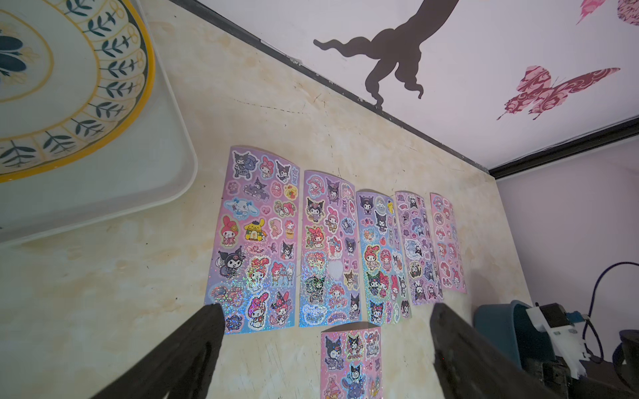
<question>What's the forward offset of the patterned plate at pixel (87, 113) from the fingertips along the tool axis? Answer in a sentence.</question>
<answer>The approach depth from the fingertips to the patterned plate at pixel (87, 113) is about 4.5 in.</answer>
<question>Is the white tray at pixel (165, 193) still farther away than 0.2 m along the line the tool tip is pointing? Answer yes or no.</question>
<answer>No.</answer>
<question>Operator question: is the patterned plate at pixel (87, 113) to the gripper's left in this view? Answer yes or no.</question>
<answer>Yes.</answer>
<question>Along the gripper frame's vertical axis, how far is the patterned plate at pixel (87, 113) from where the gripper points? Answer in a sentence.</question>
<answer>For the arm to point straight at the patterned plate at pixel (87, 113), its up/down shift in the end effector's frame is 2.4 in up.</answer>
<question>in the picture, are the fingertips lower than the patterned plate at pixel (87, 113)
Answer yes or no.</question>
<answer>Yes.</answer>
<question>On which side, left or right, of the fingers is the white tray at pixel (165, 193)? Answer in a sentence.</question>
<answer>Aligning the TCP with the white tray at pixel (165, 193) requires a shift to the left.</answer>
